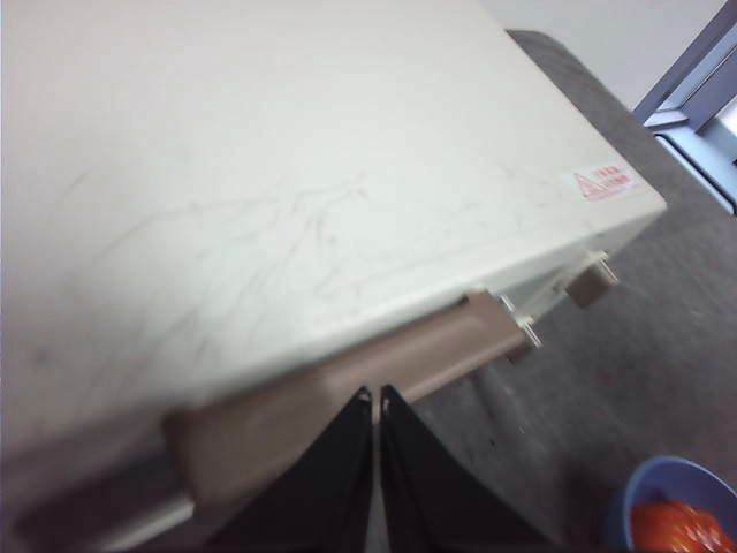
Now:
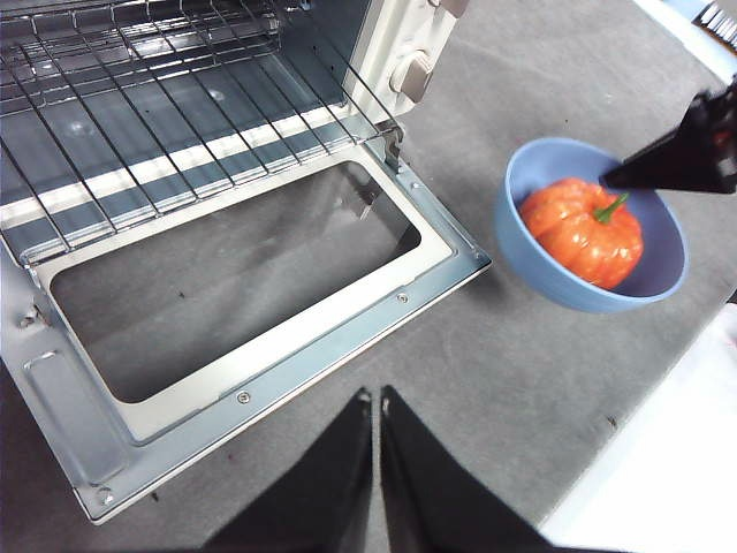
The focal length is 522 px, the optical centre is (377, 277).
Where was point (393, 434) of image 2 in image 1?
on the gripper
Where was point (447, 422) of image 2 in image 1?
out of view
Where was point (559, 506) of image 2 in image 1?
out of view
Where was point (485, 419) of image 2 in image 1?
out of view
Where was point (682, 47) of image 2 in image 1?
out of view
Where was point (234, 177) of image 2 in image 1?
hidden
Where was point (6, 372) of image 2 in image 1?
out of view
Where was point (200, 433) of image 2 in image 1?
out of view
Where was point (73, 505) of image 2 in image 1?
out of view
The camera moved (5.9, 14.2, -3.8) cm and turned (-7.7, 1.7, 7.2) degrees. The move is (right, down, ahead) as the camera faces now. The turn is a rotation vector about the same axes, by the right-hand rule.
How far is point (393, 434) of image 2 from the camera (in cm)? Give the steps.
Same point in image 1: it moves with the camera, so can't triangulate
Depth ≈ 9.3 cm
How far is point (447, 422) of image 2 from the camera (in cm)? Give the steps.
Same point in image 1: out of view, so can't triangulate
Depth ≈ 35.4 cm
